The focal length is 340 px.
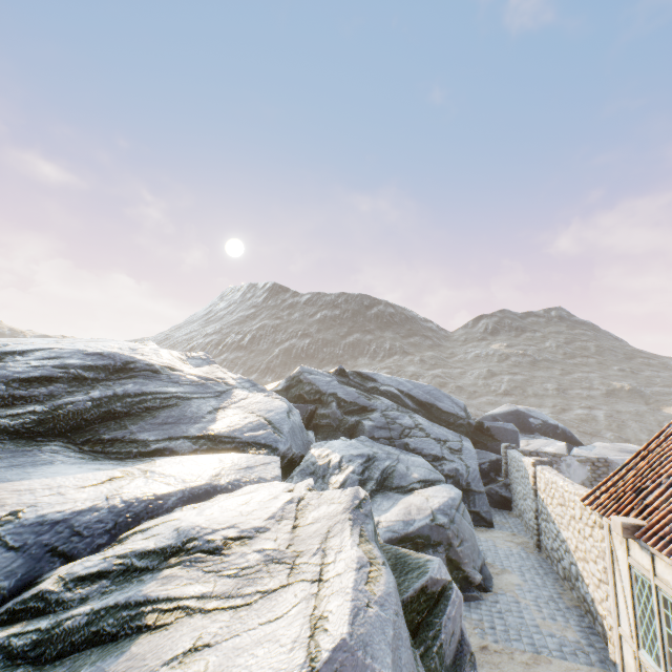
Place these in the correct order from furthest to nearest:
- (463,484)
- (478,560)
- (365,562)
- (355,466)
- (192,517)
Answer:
(463,484) > (355,466) > (478,560) > (192,517) > (365,562)

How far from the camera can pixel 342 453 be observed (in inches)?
508

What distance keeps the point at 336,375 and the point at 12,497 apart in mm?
17726

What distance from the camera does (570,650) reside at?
7.15m

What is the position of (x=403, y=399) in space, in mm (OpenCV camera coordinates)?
(4290, 4023, 21281)

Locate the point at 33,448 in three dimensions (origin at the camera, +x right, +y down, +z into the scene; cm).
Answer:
(-714, 266, 792)

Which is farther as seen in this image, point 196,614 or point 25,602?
point 25,602

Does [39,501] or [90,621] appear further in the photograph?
[39,501]

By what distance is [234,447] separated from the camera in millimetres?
9938

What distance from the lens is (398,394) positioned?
70.3 ft

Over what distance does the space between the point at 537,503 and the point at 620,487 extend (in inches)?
258

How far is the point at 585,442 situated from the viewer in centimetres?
4178

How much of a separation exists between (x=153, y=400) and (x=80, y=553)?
6.94 metres

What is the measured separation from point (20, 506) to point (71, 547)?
45.6 inches

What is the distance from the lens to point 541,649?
7133 mm

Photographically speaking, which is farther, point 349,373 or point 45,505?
point 349,373

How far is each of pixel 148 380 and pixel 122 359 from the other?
124cm

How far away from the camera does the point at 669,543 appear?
496 centimetres

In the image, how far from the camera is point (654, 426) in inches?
1865

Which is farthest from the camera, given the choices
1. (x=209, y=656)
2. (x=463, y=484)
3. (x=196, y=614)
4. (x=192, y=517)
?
(x=463, y=484)

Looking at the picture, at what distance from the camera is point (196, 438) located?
9.86m

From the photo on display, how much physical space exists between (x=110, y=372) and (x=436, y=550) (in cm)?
1157

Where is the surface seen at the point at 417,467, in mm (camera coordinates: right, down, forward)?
(3099, 5019, 12797)
